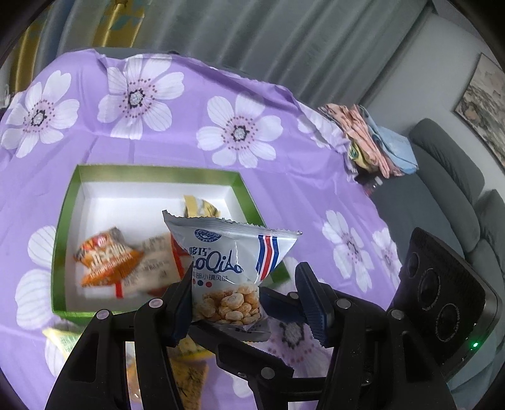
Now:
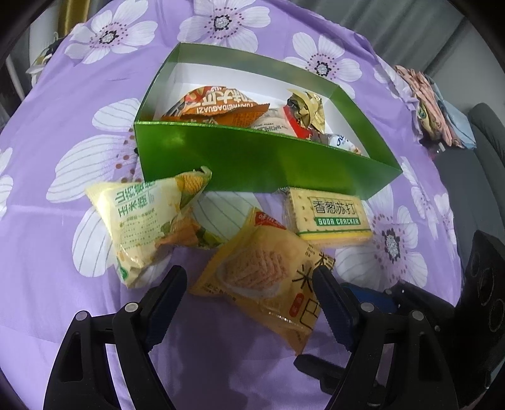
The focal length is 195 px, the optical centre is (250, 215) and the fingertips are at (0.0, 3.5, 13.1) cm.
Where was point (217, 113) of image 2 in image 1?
[106, 272]
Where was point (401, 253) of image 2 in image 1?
[305, 335]
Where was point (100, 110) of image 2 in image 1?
[31, 238]
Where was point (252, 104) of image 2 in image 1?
[130, 255]
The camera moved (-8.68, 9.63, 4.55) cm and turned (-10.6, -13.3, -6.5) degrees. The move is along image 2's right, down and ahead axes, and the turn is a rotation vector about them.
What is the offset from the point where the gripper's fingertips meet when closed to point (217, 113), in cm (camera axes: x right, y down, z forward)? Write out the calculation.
In image 1: (106, 272)
Lens distortion: too large to triangulate
Estimated depth ~ 13.8 cm
Right of the camera ~ -2.6 cm
Down from the camera ~ -8.1 cm
Offset = (right, down, depth) - fingertips = (-2.6, -8.1, 13.8) - (0.0, 3.5, 13.1) = (-2.6, -11.6, 0.7) cm
Between the fingers? no
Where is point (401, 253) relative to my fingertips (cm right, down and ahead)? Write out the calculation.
In image 1: (305, 335)
Lens distortion: too large to triangulate
Estimated depth ~ 21.3 cm
Right of the camera ~ 21.4 cm
Down from the camera ~ 5.4 cm
Offset = (right, down, depth) - fingertips = (21.4, 5.4, 21.3) - (0.0, 3.5, 13.1) = (21.4, 1.9, 8.2) cm
Between the fingers? no
